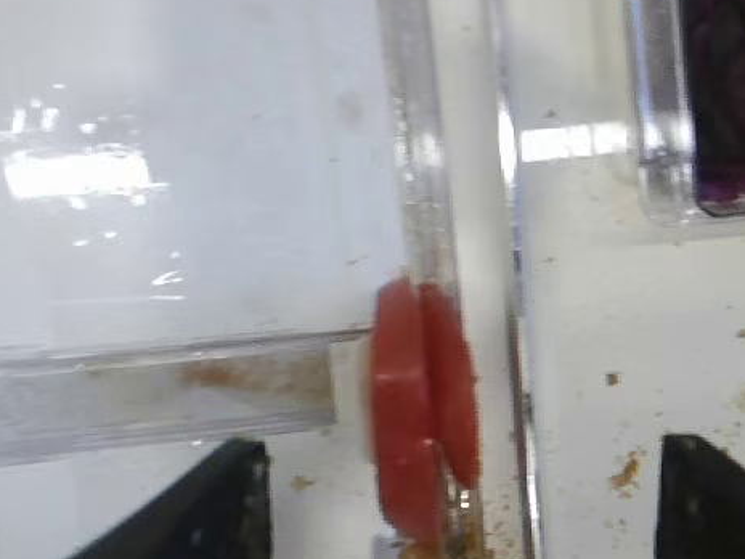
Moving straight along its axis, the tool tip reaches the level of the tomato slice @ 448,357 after 9 centimeters.
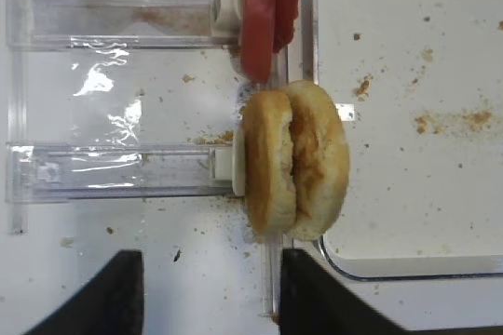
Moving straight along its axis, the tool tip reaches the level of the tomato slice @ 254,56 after 17 centimeters.
